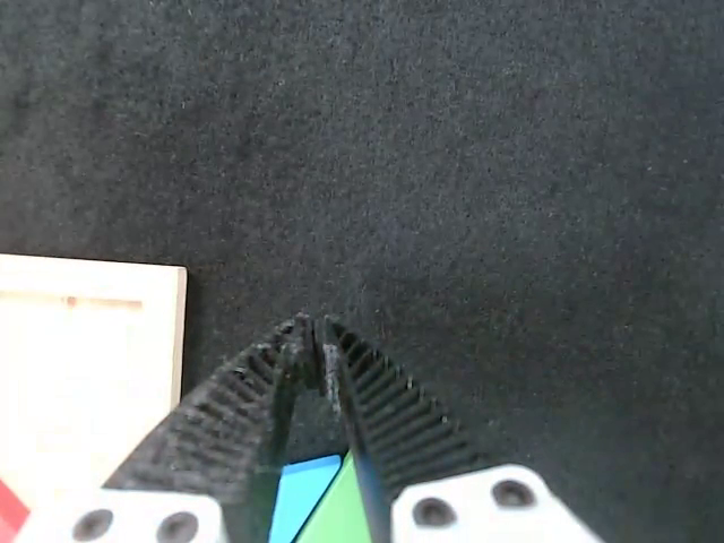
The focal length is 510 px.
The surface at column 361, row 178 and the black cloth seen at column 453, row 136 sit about 3 centimeters from each other.
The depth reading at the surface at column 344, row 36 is 16 centimeters.
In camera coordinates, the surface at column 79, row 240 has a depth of 16 centimeters.
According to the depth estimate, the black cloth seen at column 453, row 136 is 16 centimeters from the camera.
